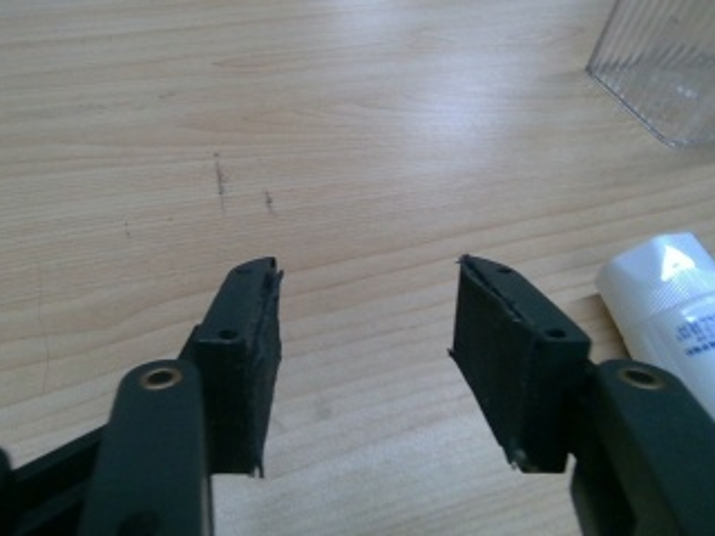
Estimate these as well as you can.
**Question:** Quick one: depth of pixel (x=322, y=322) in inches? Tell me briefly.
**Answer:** From the lens, pixel (x=322, y=322) is about 7.4 in away.

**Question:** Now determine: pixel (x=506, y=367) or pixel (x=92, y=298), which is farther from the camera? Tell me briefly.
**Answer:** Given pixel (x=506, y=367) and pixel (x=92, y=298), the farther one from the lens is pixel (x=92, y=298).

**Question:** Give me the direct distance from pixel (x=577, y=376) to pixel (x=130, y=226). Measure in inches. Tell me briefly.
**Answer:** A straight line from pixel (x=577, y=376) to pixel (x=130, y=226) would be 7.5 in long.

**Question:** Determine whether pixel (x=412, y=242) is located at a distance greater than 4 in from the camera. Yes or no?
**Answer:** Yes

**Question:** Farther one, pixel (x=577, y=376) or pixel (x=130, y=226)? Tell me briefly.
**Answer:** Of the two, pixel (x=577, y=376) and pixel (x=130, y=226), the farther is pixel (x=130, y=226).

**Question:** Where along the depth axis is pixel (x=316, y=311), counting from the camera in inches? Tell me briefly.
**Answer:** From the lens, pixel (x=316, y=311) is about 7.5 in away.

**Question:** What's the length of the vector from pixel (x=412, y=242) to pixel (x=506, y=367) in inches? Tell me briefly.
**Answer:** The 3D distance between pixel (x=412, y=242) and pixel (x=506, y=367) comes to 5.5 in.

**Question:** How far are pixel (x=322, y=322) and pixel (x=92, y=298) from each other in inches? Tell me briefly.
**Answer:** The vector from pixel (x=322, y=322) to pixel (x=92, y=298) has a length of 3.6 in.

